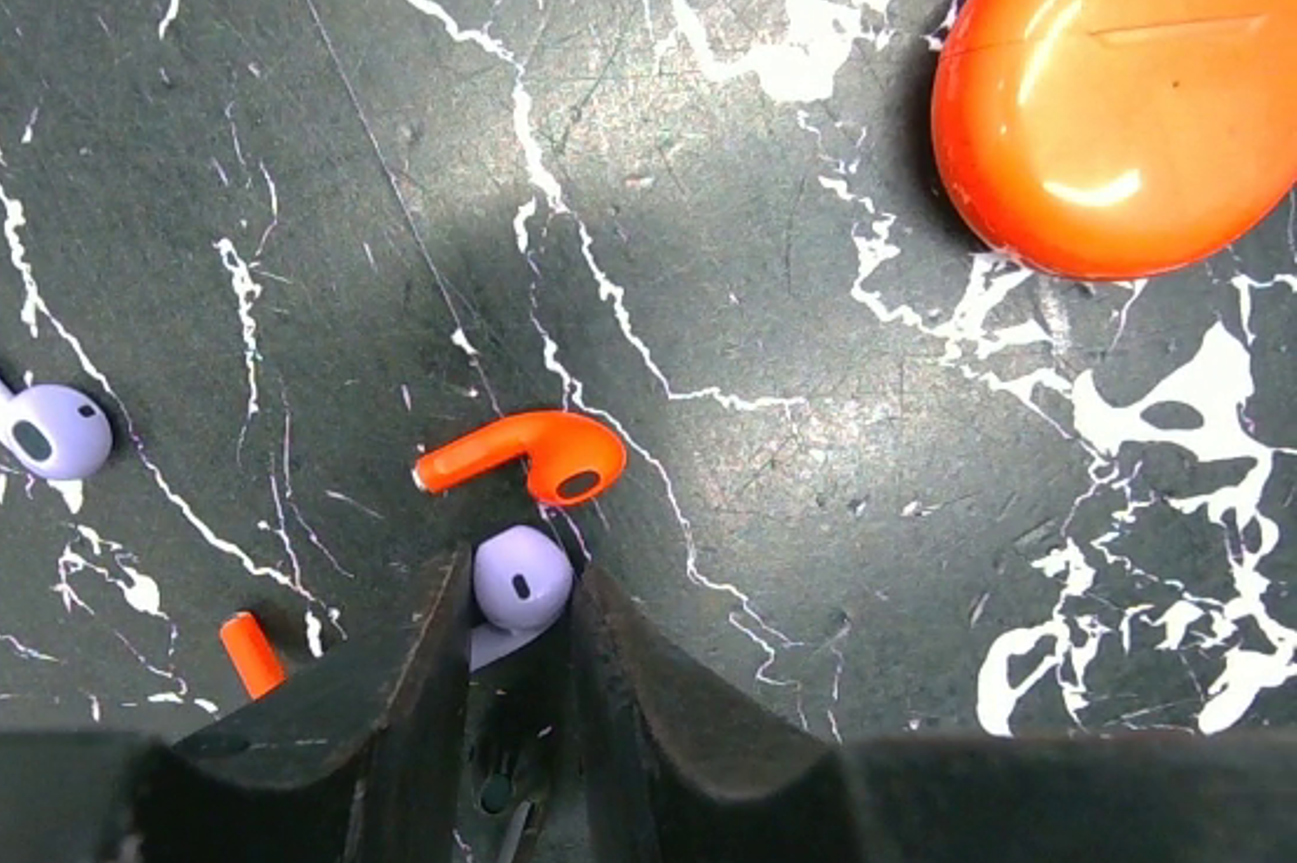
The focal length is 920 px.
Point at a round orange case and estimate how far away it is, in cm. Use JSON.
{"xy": [1117, 87], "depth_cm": 11.3}
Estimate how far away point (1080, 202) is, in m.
0.12
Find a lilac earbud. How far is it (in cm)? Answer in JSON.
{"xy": [55, 427], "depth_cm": 13.5}
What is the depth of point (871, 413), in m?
0.14
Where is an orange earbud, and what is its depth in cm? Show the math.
Pixel: (575, 451)
Opposite edges: (444, 445), (624, 465)
Size in the image = √((624 - 444)² + (465 - 445)²) = 181 px
Real size ≈ 2.8 cm
Distance = focal length · real size / size in the image = 920 · 2.8 / 181 = 14.2 cm
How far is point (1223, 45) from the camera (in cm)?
11.2
